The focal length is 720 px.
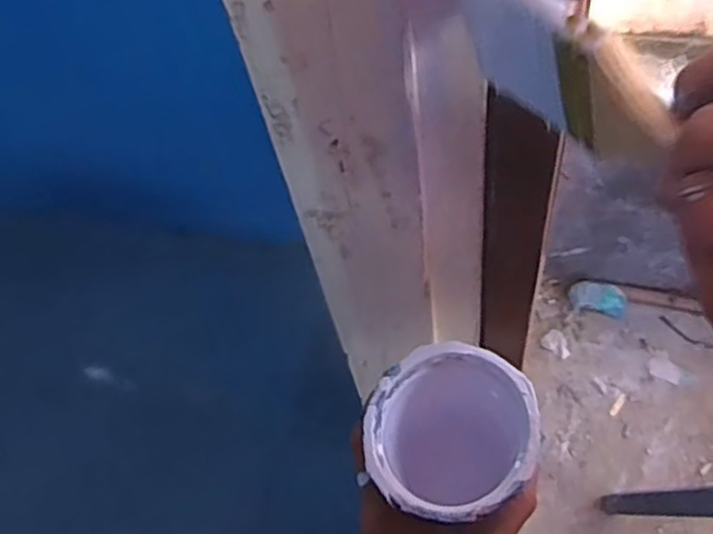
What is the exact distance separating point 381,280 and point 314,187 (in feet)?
0.285

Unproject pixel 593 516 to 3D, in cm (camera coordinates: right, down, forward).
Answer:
(48.1, 50.5, 142.7)

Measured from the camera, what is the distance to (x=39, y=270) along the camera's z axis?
2.160 m

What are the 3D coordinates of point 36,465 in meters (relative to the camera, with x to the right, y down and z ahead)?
(-0.864, 0.538, 2.048)

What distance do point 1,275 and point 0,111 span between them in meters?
0.462

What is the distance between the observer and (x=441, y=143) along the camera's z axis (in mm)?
327

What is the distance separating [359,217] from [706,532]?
4.479 feet

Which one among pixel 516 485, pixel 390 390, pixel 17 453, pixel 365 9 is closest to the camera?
pixel 365 9

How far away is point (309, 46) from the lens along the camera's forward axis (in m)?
0.285

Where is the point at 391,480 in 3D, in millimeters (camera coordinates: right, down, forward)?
(19, 109, 371)

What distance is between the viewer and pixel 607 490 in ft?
4.870

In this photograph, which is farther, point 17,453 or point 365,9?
point 17,453

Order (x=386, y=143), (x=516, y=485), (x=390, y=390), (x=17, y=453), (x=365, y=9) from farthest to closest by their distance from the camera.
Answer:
(x=17, y=453), (x=390, y=390), (x=516, y=485), (x=386, y=143), (x=365, y=9)

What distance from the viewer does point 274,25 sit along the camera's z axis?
0.281 meters

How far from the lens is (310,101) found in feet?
1.027

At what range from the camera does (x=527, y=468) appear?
0.360 metres

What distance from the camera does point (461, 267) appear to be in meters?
0.413

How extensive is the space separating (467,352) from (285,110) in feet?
0.543

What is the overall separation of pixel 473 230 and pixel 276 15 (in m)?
0.161

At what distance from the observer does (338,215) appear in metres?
0.383

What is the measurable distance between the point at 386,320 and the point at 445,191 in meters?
0.153

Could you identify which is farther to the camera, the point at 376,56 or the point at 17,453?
the point at 17,453

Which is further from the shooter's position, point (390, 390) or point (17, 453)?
point (17, 453)
